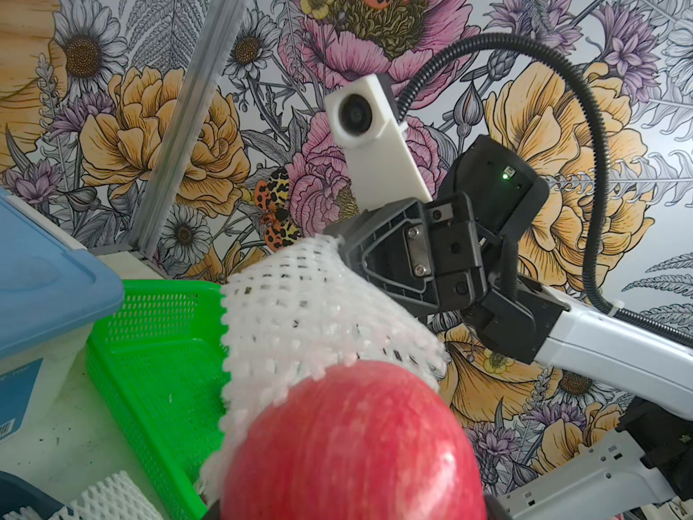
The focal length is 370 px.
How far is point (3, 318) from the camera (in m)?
0.281
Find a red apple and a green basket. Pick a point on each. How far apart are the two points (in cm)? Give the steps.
Red apple: pixel (356, 518), depth ≈ 7.1 cm
Green basket: pixel (156, 354), depth ≈ 57.7 cm
Difference across the image ≈ 31.1 cm
Depth difference = 57.7 - 7.1 = 50.6 cm
Distance = sqrt(difference across the image^2 + depth difference^2) = sqrt(31.1^2 + 50.6^2) = 59.4 cm
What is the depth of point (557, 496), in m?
0.414
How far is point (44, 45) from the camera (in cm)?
47.0
